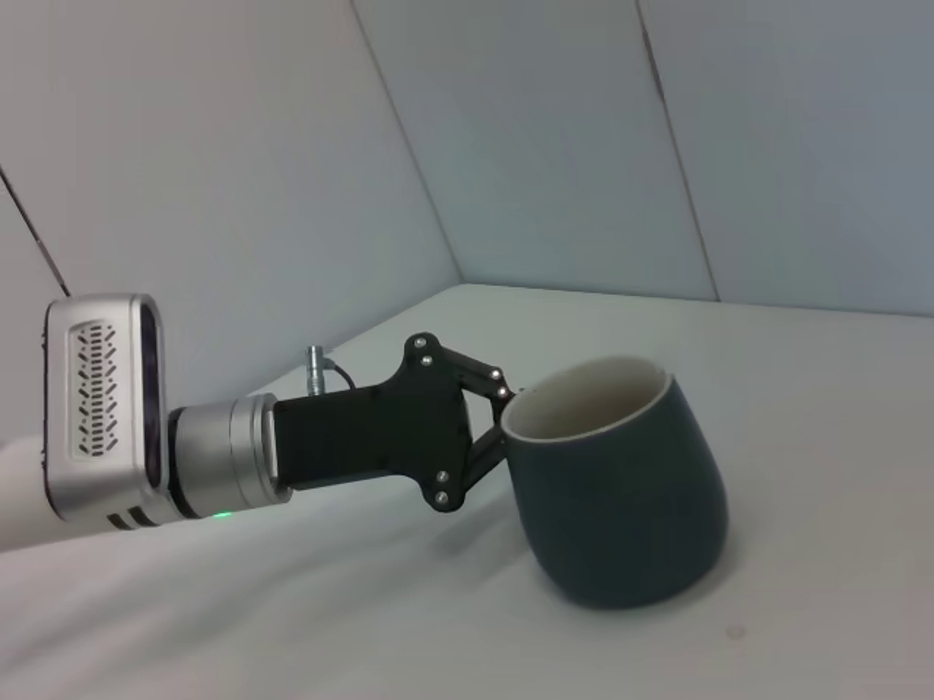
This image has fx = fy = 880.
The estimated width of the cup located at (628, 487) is 9.0 centimeters.
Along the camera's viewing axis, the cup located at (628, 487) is 37.4 centimeters out.
